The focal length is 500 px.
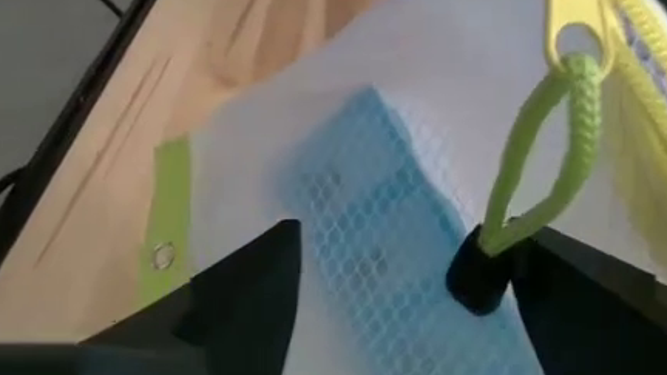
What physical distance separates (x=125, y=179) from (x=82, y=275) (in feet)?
0.204

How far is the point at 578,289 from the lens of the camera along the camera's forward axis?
0.253 ft

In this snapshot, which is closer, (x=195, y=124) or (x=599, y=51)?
(x=599, y=51)

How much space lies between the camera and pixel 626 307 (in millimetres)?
66

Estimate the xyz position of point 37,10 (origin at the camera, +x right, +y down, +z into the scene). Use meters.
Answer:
(-0.242, -0.146, 0.413)

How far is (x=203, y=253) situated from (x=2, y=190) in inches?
5.06

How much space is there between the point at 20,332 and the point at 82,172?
9.8cm

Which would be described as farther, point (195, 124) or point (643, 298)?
point (195, 124)

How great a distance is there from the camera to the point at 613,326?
0.225 ft

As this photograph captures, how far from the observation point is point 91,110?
0.336 m

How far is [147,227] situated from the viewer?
0.275m

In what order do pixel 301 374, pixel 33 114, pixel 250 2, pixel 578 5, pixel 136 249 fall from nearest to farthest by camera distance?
pixel 578 5 < pixel 301 374 < pixel 136 249 < pixel 33 114 < pixel 250 2

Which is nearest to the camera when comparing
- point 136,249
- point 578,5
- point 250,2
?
point 578,5

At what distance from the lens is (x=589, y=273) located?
75 mm

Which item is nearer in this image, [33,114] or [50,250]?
[50,250]

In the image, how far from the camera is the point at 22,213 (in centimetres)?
28.5

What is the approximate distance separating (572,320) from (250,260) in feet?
0.174

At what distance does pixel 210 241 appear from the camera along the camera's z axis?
0.872ft

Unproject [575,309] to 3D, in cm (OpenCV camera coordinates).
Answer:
(3.9, 1.9, 7.8)

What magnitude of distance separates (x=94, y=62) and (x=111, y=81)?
24 mm

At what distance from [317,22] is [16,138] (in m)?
0.223

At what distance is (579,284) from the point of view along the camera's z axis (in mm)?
76

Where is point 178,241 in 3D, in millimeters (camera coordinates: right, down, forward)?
(-81, 28, 268)
